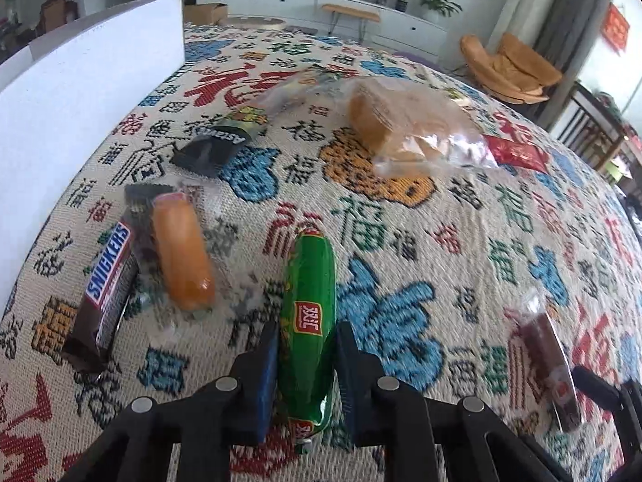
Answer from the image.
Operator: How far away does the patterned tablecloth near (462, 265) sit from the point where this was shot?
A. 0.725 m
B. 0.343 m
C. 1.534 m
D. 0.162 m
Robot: D.
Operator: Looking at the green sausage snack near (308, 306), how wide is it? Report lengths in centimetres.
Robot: 2.0 cm
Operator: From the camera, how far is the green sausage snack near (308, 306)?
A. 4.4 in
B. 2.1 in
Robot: A.
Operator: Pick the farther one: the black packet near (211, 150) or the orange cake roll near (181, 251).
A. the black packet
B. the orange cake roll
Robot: A.
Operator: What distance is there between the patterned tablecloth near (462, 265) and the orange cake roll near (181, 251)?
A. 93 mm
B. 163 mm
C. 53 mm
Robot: B.
